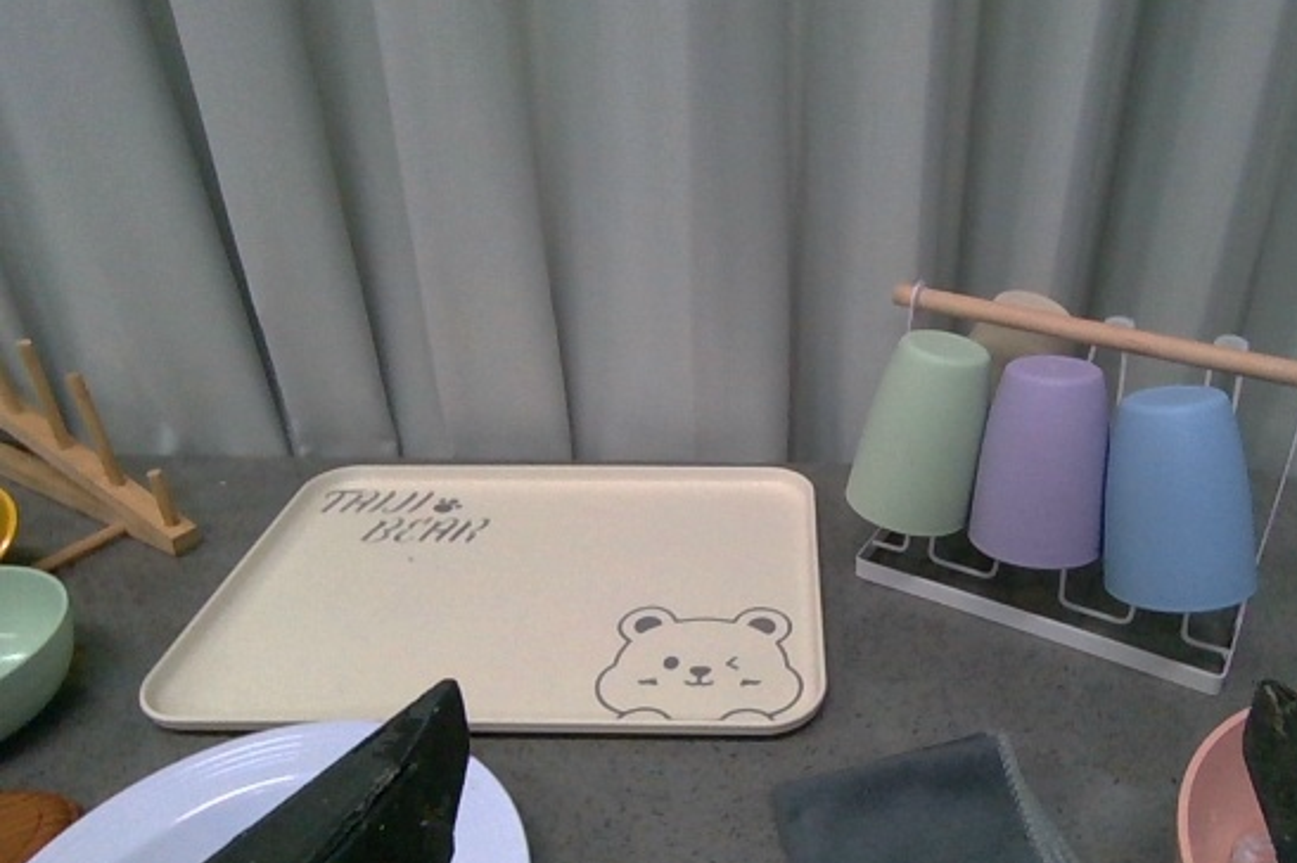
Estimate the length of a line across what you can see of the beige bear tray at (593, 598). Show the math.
True size ≈ 38.6 cm
Edges: (209, 601), (819, 601)
Size in the image = 819 − 209 = 610 px
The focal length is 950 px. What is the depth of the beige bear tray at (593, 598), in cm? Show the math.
Distance from the camera = focal length × true size ÷ size in the image = 950 × 38.6 ÷ 610 = 60.1 cm
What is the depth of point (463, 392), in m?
0.73
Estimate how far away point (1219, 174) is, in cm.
64.7
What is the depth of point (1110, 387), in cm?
55.8
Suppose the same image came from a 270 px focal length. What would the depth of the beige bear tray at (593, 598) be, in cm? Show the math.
Distance from the camera = focal length × true size ÷ size in the image = 270 × 38.6 ÷ 610 = 17.1 cm
